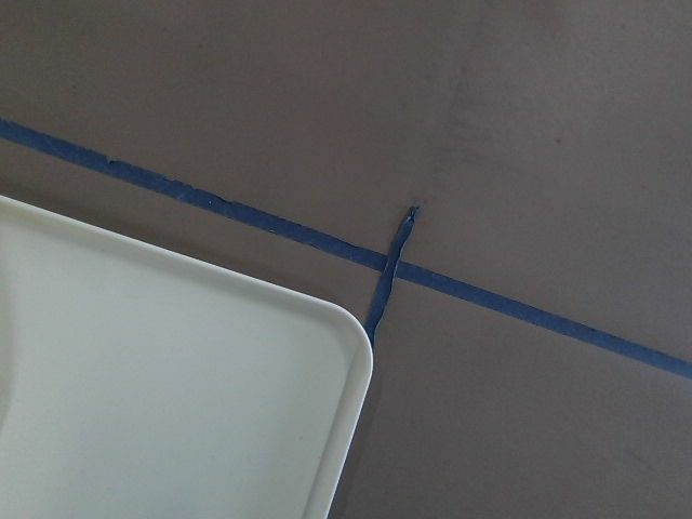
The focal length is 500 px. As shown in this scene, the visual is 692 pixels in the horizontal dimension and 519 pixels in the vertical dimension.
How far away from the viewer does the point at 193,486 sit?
0.269 m

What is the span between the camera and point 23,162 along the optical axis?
264mm

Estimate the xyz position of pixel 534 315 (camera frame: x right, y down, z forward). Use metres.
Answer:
(0.116, 0.033, 0.309)

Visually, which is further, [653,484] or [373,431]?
[653,484]

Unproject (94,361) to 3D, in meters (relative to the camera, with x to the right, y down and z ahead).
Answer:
(-0.132, 0.052, 0.264)

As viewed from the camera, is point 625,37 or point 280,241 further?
point 625,37

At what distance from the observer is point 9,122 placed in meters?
0.264

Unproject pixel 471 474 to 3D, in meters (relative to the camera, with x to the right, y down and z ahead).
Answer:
(0.074, 0.126, 0.298)

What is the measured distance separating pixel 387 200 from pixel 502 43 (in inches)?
4.90

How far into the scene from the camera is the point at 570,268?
12.38 inches

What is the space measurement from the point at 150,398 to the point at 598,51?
0.344 m

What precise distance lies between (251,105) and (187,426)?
18.1 centimetres

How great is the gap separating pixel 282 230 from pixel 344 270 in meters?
0.042

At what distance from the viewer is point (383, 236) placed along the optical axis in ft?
0.968

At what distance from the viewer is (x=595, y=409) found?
313 millimetres

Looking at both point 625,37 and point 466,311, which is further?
point 625,37

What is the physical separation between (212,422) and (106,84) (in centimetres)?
19.2

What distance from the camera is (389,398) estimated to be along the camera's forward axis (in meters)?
0.292

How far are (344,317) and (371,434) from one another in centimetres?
7.0

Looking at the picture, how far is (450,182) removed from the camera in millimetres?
303

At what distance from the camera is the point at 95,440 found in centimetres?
26.2
